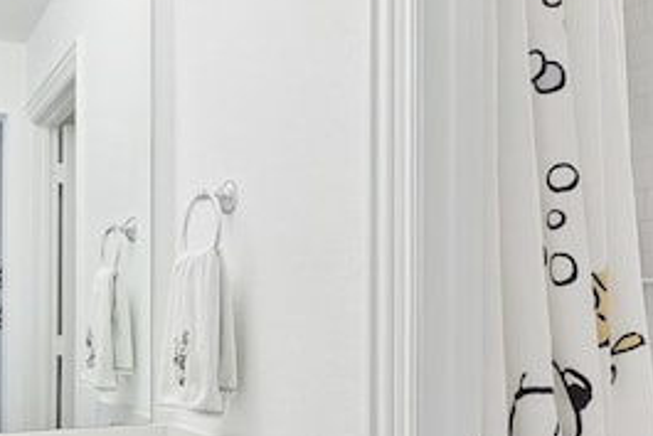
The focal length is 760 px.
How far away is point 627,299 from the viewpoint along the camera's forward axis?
4.92 feet

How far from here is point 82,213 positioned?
1.76 metres

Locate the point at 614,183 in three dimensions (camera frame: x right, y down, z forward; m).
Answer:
(0.51, -0.05, 1.54)

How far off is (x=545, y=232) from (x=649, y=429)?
1.36 feet

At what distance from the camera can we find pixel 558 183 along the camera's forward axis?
142 centimetres

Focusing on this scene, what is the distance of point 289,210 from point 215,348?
0.31 meters

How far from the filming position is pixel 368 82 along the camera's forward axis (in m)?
1.24

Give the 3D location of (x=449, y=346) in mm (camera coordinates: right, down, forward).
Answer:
(175, 193, 1162)

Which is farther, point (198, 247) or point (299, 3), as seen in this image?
point (198, 247)

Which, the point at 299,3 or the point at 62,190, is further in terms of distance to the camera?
the point at 62,190

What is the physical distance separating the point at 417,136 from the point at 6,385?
1068 mm

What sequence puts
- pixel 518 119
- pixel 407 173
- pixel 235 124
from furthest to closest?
pixel 235 124, pixel 518 119, pixel 407 173

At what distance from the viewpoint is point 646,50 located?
2.68 meters

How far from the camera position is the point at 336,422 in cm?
124

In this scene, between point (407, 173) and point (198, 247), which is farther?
point (198, 247)

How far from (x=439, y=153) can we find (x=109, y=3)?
104 centimetres

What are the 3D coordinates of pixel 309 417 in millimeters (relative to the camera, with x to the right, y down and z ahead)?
(-31, 350, 1311)

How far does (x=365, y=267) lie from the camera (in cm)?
120

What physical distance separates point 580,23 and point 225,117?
0.68m

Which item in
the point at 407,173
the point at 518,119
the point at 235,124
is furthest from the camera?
the point at 235,124

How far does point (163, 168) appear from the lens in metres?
1.88

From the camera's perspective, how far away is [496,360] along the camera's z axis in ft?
4.18

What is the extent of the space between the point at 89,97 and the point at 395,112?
3.01 ft
